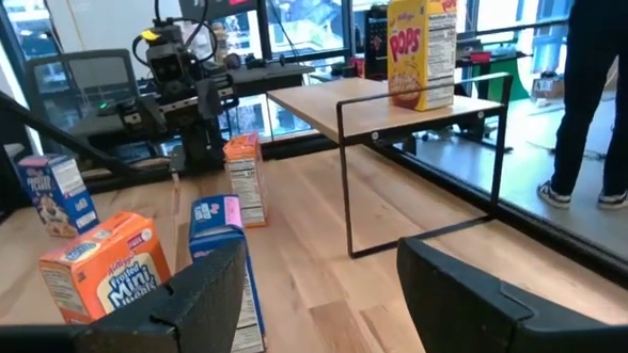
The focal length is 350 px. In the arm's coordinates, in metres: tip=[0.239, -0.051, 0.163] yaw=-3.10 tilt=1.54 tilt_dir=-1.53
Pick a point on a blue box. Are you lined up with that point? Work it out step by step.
Blue box: at (219, 213)
Going straight down, the gripper lands: below the image
Error right in the image ≈ -0.075 m
Error up in the image ≈ 0.150 m
Image right, in the arm's axes = (cos(yaw), sin(yaw)) = (cos(-3.10), sin(-3.10)) = (-0.999, -0.042)
Image up, in the arm's axes = (-sin(yaw), cos(yaw)) = (0.042, -0.999)
Move = error right * image right + error up * image up = -0.075 * (-0.999, -0.042) + 0.150 * (0.042, -0.999) = (0.081, -0.147) m
New position = tip + move = (0.239, -0.051) + (0.081, -0.147) = (0.320, -0.198) m
Length of the move = sqrt(0.081^2 + (-0.147)^2) = 0.168 m
Lined up (within 0.02 m)? 0.168 >= 0.02, so no
